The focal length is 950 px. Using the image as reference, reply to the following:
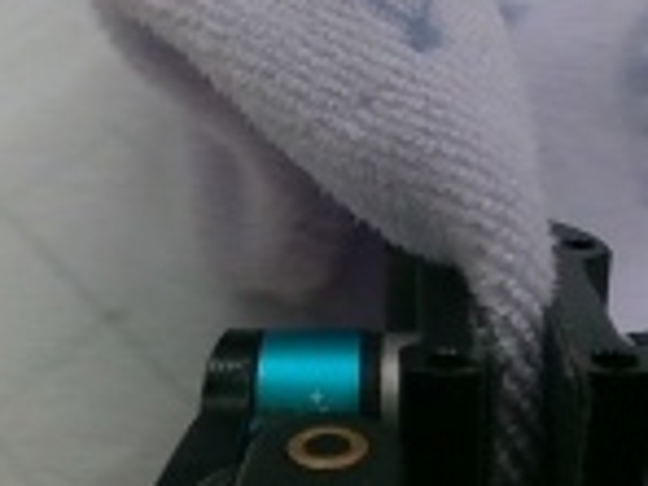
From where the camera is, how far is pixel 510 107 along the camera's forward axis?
0.10 metres

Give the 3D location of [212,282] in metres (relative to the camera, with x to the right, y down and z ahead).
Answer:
(-0.014, 0.005, 0.119)

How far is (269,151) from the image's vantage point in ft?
0.32

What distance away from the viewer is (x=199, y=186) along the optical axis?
13.2cm

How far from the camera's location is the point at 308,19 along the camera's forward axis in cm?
9.1

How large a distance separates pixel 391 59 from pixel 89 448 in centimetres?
5.9

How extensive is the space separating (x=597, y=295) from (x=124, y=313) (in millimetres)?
63

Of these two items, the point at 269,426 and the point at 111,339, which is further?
the point at 111,339

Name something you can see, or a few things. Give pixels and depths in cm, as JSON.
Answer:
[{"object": "towel", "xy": [387, 102], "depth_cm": 8.9}]

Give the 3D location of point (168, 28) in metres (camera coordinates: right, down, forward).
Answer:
(-0.015, -0.020, 0.092)

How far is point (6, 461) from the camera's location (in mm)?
112

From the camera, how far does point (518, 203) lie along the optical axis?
9.0cm

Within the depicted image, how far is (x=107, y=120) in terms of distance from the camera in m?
0.14

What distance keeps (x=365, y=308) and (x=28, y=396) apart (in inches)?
1.69

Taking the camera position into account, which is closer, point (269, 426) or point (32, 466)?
point (269, 426)

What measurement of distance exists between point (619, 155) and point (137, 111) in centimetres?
7.0

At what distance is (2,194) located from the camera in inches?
5.22
